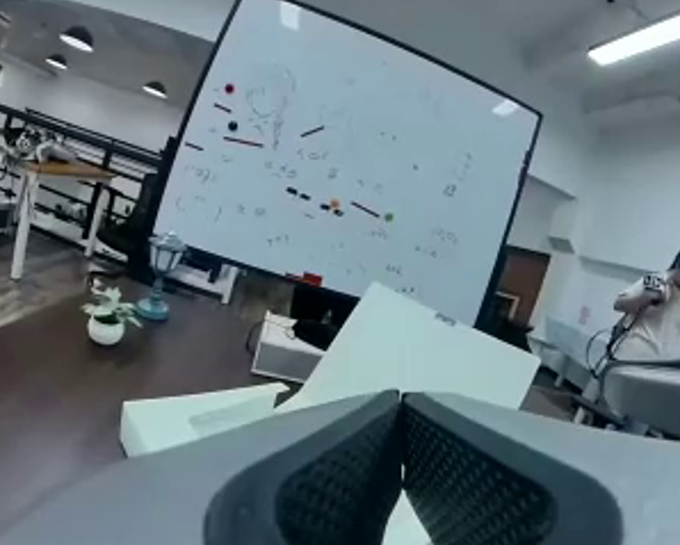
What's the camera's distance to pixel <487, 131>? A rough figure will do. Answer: 1.1 m
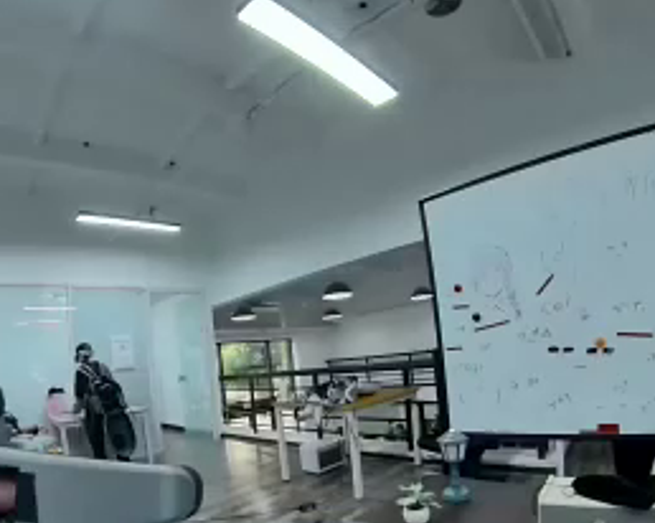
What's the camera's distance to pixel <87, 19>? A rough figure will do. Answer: 2.4 m
